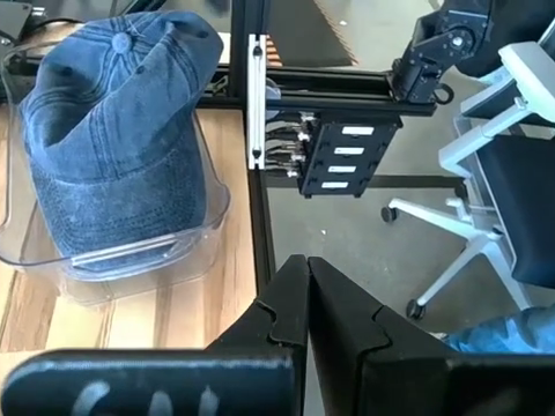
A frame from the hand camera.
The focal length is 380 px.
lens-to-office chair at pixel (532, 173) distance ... 99.8 centimeters
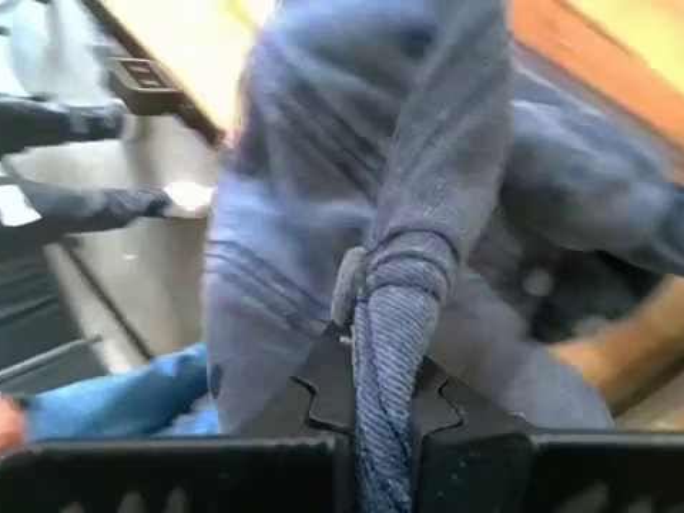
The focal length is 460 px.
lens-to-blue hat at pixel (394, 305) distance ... 8.4 centimeters
